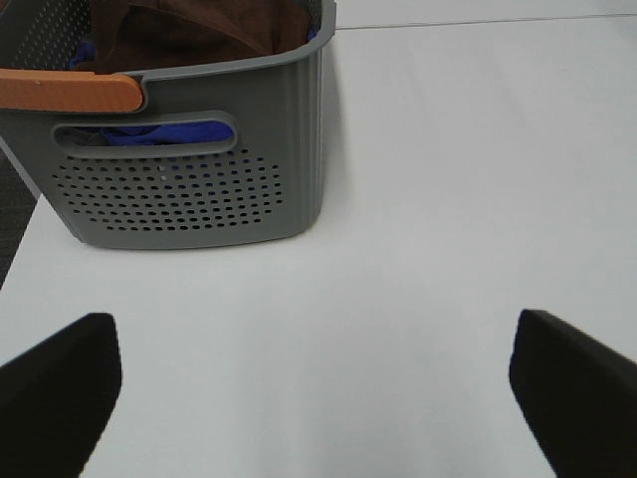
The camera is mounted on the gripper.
Let me know the depth of the point at (162, 104). In metres, please. Round it.
Answer: Roughly 0.31 m.
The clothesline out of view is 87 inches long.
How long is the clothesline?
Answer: The clothesline is 87 inches long.
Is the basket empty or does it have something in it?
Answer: It has fabric in it.
Determine whether the orange handle at (71, 93) or the grey basket at (188, 188) is closer to the camera.
Answer: The orange handle, I think.
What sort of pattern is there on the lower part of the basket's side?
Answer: It has rows of small oval holes.
what depth is the point at (133, 246) at
In metres, please. Round it.
Answer: It's about 0.44 m away.
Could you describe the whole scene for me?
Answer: A grey plastic basket with an orange handle sits at the upper left of a white surface, holding brown and blue fabric. The rest of the surface is clear. Two dark, blurry shapes, probably the gripper's fingers, poke in from the lower left and right edges.
Judging by depth only, is the point at (188, 35) nearer to the viewer than the point at (527, 396)?
Answer: nope
